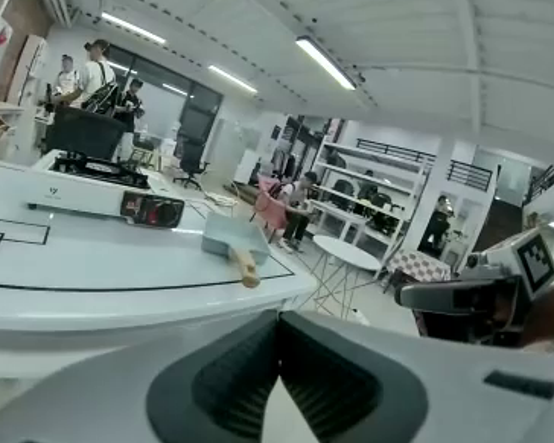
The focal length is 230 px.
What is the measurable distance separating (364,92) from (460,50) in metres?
2.016

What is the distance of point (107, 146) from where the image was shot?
1.364 metres

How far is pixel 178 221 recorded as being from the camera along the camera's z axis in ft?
1.670

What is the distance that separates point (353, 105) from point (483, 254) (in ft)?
16.126

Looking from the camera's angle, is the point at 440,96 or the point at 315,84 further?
the point at 315,84

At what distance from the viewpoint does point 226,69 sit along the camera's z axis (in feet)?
14.553

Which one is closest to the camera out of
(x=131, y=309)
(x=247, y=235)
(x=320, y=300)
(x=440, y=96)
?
(x=131, y=309)

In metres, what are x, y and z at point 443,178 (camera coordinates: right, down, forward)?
(2.764, -0.670, 3.269)

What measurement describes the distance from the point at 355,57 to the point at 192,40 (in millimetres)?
2975

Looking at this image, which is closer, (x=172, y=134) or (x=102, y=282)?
(x=102, y=282)

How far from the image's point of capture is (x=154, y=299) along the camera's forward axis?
287 mm

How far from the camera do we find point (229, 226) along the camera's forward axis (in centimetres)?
66.2

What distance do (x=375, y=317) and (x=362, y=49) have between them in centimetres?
326.7

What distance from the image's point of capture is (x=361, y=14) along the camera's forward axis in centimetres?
180.6

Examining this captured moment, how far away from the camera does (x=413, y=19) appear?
1564 millimetres

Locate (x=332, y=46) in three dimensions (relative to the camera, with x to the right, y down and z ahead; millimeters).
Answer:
(771, -2403, 2604)

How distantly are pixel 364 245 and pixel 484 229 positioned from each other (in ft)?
10.610

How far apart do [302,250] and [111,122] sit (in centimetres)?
280.5

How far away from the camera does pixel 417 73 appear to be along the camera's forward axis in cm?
237.7

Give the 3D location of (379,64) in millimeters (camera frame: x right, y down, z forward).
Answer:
(1431, -2152, 2600)

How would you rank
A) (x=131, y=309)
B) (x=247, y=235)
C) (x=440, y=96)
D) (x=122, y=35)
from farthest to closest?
(x=122, y=35) > (x=440, y=96) > (x=247, y=235) > (x=131, y=309)

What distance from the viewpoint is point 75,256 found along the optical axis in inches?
11.03

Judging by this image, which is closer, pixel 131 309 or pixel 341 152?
pixel 131 309
